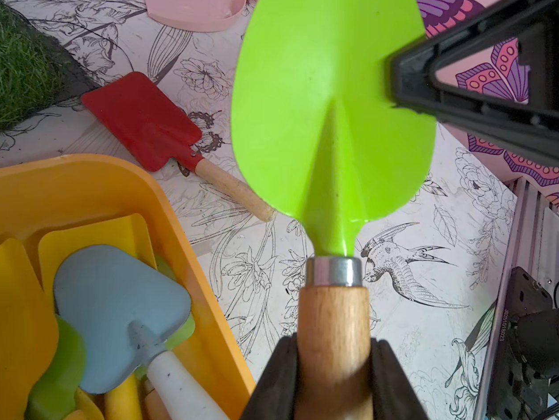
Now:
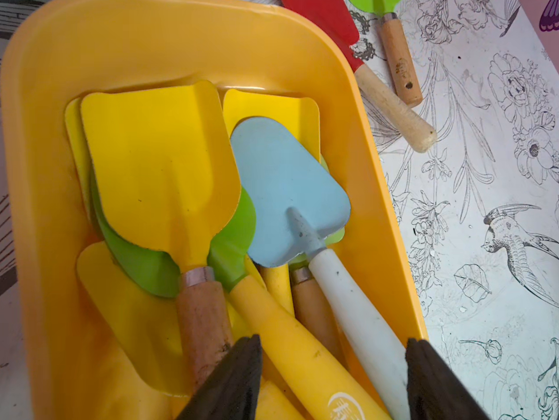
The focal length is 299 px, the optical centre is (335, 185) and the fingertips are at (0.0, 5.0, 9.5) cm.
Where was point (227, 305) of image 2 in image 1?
out of view
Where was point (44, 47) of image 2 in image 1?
out of view
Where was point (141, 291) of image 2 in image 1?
out of view
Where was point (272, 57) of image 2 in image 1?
[81, 194]
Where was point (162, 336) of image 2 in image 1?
out of view
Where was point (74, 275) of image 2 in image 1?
out of view
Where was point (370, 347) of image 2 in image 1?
out of view
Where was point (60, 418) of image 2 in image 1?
out of view
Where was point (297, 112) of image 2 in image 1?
[130, 228]
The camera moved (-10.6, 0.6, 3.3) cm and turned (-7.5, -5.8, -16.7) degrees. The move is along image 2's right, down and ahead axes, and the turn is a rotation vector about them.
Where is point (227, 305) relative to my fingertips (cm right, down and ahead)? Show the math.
Same point in image 1: out of view, so can't triangulate
Depth ≈ 15.3 cm
Right of the camera ≈ -5.5 cm
Down from the camera ≈ 5.7 cm
Offset = (right, down, depth) − fingertips = (-5.5, 5.7, 15.3) − (0.0, 5.0, 9.5) = (-5.5, 0.7, 5.8) cm
Would closing now pinch that exact spot? no
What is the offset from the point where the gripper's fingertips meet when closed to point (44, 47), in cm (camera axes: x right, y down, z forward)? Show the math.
Same point in image 1: out of view, so can't triangulate
Depth ≈ 12.6 cm
Right of the camera ≈ -12.3 cm
Down from the camera ≈ -5.5 cm
Offset = (right, down, depth) − fingertips = (-12.3, -5.5, 12.6) − (0.0, 5.0, 9.5) = (-12.3, -10.5, 3.1) cm
Would closing now pinch that exact spot? no
